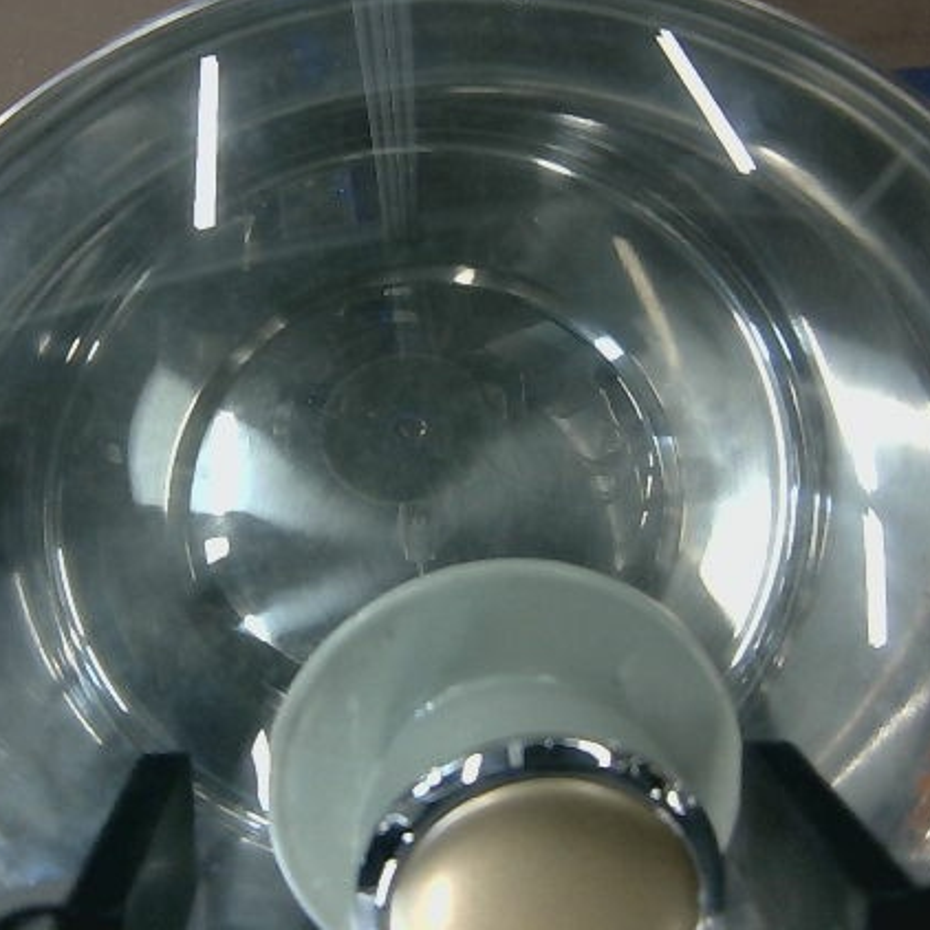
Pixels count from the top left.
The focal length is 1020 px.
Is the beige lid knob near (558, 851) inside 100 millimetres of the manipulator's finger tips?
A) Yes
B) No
A
